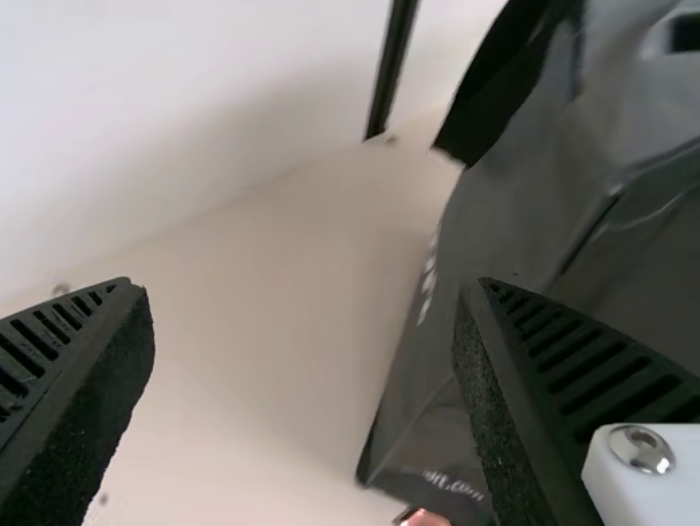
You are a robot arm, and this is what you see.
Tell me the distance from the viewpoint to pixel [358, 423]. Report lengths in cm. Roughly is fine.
50 cm
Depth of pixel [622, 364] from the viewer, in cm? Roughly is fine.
9 cm
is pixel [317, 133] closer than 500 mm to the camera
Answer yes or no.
no
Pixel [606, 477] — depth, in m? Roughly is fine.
0.06 m
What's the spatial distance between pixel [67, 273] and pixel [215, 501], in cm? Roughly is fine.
28 cm
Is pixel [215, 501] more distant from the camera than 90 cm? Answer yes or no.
no
